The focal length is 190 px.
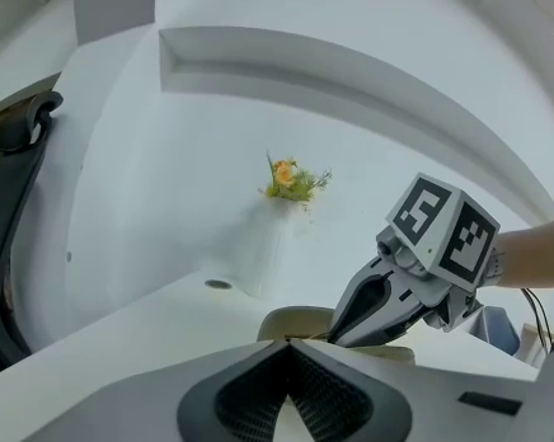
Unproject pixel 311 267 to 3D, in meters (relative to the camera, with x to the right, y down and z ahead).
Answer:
(0.106, 0.140, 0.562)

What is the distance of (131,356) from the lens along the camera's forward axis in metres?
0.14

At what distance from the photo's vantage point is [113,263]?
0.52 meters

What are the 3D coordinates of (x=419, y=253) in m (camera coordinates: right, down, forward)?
(0.108, 0.023, 0.123)

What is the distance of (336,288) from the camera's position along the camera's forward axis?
22.04 inches

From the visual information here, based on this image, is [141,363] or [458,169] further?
[458,169]

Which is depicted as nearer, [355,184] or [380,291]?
[380,291]

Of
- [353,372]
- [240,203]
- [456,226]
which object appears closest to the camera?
[353,372]

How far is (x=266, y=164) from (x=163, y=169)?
1.089 feet

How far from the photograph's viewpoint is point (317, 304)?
554 mm

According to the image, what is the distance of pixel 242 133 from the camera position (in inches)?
23.04

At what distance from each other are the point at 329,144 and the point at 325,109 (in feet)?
0.43

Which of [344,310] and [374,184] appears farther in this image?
[374,184]

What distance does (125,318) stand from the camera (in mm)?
205

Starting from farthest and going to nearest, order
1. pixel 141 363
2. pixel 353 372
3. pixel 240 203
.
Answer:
pixel 240 203
pixel 141 363
pixel 353 372

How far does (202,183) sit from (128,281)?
0.41 meters

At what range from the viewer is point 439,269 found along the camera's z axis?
108mm

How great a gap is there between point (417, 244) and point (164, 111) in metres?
0.79

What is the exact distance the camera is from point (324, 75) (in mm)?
587

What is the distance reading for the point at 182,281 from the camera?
0.42m

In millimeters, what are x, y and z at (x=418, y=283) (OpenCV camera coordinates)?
(124, 53, 137)

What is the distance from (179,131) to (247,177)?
28.5cm

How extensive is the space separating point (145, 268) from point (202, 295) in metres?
0.32
